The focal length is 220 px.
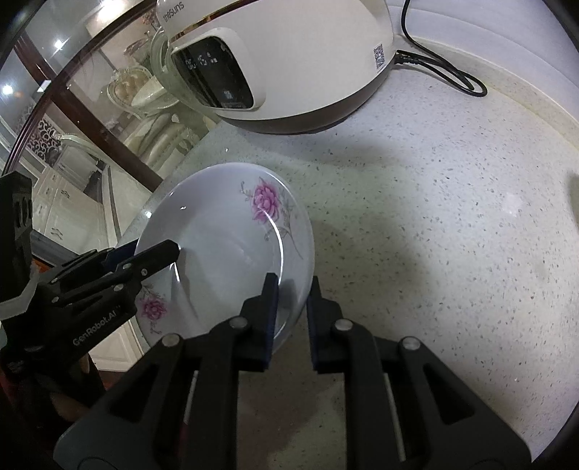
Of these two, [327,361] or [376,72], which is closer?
[327,361]

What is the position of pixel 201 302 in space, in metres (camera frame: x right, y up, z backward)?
(-0.068, -0.055, -0.156)

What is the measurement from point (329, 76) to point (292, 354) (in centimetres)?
21.4

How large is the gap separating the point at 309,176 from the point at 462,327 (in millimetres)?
173

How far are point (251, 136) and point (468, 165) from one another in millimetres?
238

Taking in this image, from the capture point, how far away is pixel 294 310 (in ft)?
0.345

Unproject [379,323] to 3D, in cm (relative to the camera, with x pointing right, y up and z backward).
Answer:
(5.7, -6.0, -12.7)

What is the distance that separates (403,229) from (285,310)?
0.101m

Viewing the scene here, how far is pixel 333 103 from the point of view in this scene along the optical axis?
6.66 inches

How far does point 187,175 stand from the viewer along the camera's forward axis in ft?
0.874

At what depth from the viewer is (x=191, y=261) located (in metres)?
0.170

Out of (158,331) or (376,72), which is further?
(376,72)

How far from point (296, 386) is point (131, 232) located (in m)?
0.290

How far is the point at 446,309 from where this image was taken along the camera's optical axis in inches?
4.50

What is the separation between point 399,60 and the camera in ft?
0.670

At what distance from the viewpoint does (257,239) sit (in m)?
0.157

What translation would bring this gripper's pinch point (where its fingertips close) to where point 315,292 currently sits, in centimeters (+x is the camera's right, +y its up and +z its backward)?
(1.1, 0.7, 2.6)

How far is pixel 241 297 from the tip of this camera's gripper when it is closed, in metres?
0.041

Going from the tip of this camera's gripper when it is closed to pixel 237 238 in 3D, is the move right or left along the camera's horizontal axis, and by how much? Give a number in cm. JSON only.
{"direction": "left", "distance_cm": 4.1}

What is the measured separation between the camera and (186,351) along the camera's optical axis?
0.224 feet

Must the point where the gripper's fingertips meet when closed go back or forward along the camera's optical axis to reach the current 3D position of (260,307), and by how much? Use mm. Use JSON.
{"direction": "back", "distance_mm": 36}

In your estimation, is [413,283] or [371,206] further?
[371,206]

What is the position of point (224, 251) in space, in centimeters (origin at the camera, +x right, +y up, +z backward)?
(-5.1, -1.6, -16.6)

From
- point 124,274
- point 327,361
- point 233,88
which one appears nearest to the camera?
point 327,361

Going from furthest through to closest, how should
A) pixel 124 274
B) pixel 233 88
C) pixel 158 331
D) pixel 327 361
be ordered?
pixel 233 88
pixel 158 331
pixel 124 274
pixel 327 361

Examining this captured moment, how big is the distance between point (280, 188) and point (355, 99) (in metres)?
0.129

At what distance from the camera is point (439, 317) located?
0.114 meters
